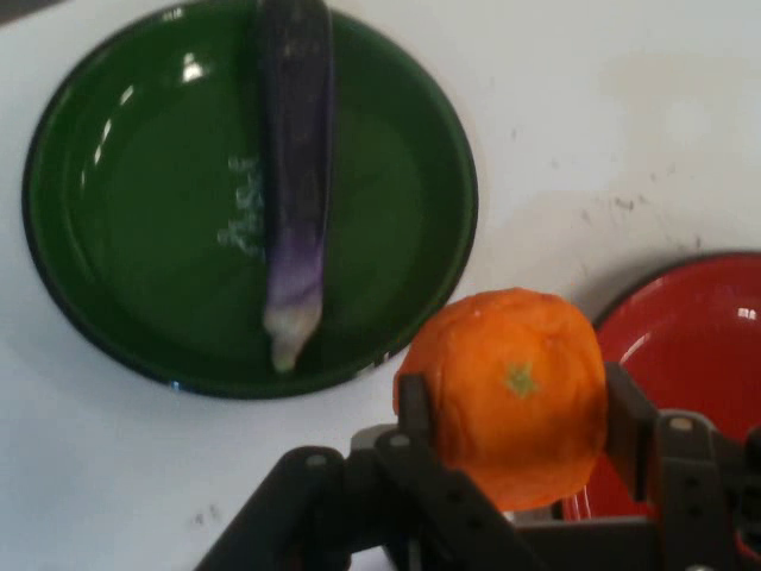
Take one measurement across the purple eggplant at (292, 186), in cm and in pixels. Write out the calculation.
Real size: about 3.2 cm
Edge pixels: (265, 186), (328, 186)
Size in pixels = 328 - 265 = 63 px
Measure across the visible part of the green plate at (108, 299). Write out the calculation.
Real size: about 22.0 cm
Edge pixels: (25, 167), (474, 233)
Size in pixels = sqrt((474 - 25)^2 + (233 - 167)^2) = 454 px
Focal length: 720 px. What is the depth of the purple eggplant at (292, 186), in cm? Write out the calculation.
Depth = focal length * real size / size in pixels = 720 * 3.2 / 63 = 36.6 cm
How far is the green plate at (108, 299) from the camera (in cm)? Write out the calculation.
Depth = focal length * real size / size in pixels = 720 * 22.0 / 454 = 34.9 cm
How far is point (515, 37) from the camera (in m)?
0.445
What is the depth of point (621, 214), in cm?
41.9
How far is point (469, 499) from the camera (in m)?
0.109
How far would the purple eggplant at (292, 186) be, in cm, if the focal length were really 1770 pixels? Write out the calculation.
Depth = focal length * real size / size in pixels = 1770 * 3.2 / 63 = 89.9 cm
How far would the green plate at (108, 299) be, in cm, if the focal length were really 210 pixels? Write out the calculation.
Depth = focal length * real size / size in pixels = 210 * 22.0 / 454 = 10.2 cm
